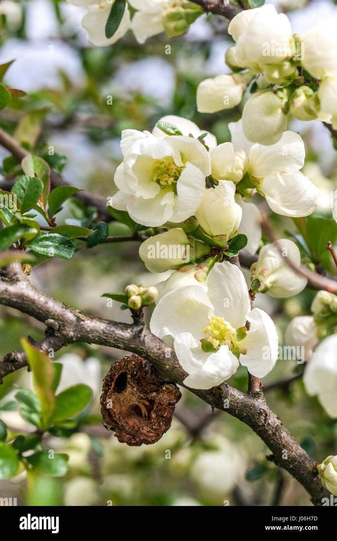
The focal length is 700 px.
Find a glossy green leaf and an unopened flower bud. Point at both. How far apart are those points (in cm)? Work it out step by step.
Glossy green leaf: pixel (39, 171), depth ≈ 29.9 cm
Unopened flower bud: pixel (264, 118), depth ≈ 22.7 cm
Gap across the image ≈ 8.6 cm
Depth gap = 29.9 - 22.7 = 7.2 cm
Distance = sqrt(gap across the image^2 + depth gap^2) = sqrt(8.6^2 + 7.2^2) = 11.2 cm
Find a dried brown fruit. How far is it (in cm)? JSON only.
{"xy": [137, 401], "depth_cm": 24.3}
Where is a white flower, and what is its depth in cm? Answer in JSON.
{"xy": [216, 328], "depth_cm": 24.4}
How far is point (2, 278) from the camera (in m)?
0.232
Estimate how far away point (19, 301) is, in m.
0.228
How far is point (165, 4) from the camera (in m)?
0.326
